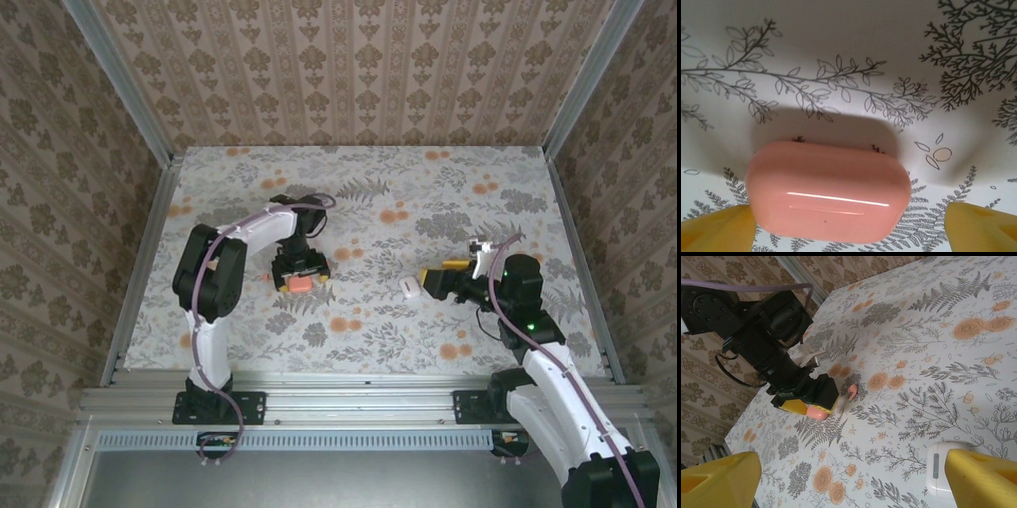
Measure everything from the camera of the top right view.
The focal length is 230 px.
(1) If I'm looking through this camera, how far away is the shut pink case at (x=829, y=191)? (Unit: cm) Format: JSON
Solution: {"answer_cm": 7.3}
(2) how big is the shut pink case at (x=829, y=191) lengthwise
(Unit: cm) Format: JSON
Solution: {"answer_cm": 5.7}
